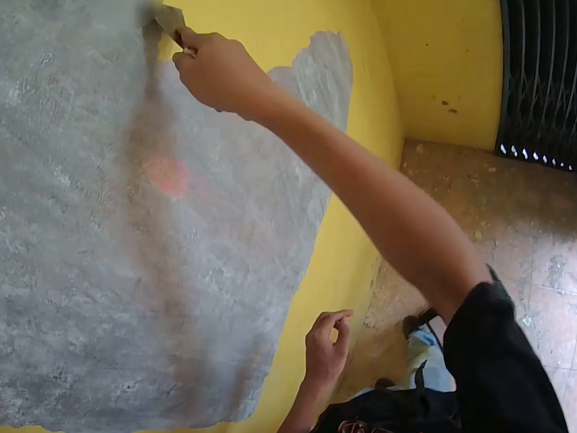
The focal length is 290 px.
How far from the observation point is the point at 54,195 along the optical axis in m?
0.209

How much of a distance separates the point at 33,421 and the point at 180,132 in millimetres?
406

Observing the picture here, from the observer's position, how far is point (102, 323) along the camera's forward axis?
0.264m

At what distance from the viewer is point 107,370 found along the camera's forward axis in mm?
266

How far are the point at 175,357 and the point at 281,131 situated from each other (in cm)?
34.5

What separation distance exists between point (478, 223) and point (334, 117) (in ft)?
4.104

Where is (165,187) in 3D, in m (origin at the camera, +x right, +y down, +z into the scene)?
(-0.147, -0.037, 0.329)

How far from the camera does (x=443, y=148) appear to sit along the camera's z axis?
1705 mm

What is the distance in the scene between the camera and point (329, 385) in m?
0.409

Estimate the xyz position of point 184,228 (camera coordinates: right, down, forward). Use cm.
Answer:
(-13.5, 1.5, 36.3)

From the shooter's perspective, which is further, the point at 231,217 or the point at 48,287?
the point at 231,217

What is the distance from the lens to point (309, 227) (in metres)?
0.694

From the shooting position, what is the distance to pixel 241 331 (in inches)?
19.89

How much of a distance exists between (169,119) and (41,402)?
1.233 feet

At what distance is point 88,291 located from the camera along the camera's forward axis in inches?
9.77

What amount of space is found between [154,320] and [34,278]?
17.3cm

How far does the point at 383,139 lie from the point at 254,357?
168.1 cm

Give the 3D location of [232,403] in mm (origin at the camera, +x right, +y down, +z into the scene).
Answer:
(-105, 391, 512)

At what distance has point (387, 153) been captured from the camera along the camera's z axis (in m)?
1.875
